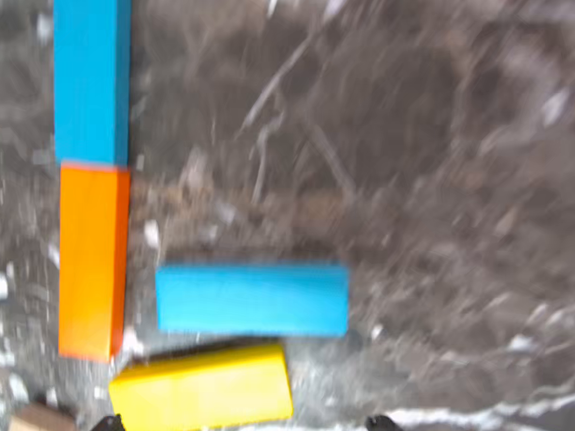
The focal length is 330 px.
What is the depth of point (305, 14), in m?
0.148
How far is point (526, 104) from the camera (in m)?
0.144
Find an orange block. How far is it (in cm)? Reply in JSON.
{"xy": [93, 190], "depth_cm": 15.6}
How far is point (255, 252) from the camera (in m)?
0.166
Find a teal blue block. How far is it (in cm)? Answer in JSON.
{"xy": [211, 298], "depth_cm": 15.5}
